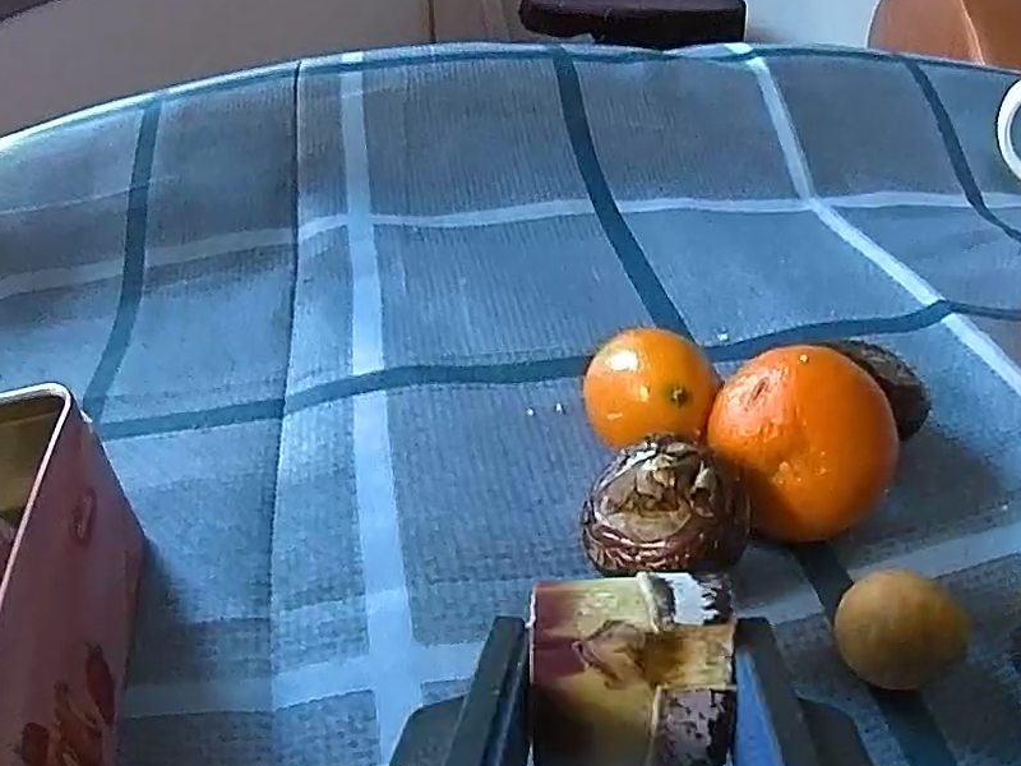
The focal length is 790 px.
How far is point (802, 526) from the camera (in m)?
0.18
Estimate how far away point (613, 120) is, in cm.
35.4
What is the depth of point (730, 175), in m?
0.36
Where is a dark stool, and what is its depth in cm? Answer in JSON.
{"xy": [610, 10], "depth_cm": 182.2}
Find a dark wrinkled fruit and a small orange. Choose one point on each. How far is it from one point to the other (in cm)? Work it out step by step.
Dark wrinkled fruit: at (666, 506), depth ≈ 16.7 cm
Small orange: at (802, 419), depth ≈ 17.6 cm
Difference in the image plane ≈ 3.7 cm
Depth difference = 17.6 − 16.7 = 0.9 cm
Total distance = √(difference in the image plane² + depth difference²) = √(3.7² + 0.9²) = 3.8 cm
